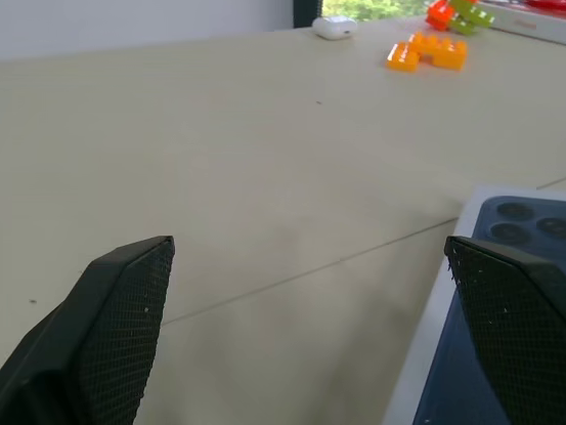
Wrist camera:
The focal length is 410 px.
Operator: Range to the spot at (472,330)?
a) 9 cm
b) 5 cm
c) 3 cm
Robot: a
Operator: the camera and the spot at (72,316) less than 3.8 cm apart?
a) Yes
b) No
Robot: b
Operator: closer one? the spot at (411,23) / the spot at (297,3)
a) the spot at (297,3)
b) the spot at (411,23)
Robot: b
Operator: Seen from the camera, which is farther off, the spot at (545,280) or the spot at (485,19)?
a) the spot at (485,19)
b) the spot at (545,280)
Robot: a
Operator: Given 9 cm, is the spot at (341,387) nearer the camera than that?
a) No
b) Yes
Robot: a
Operator: Next, the distance between the spot at (72,316) and the spot at (411,23).
a) 63 cm
b) 43 cm
Robot: a
Operator: Quick check: how far is the spot at (472,330) from the spot at (485,19)?
a) 101 cm
b) 57 cm
Robot: b
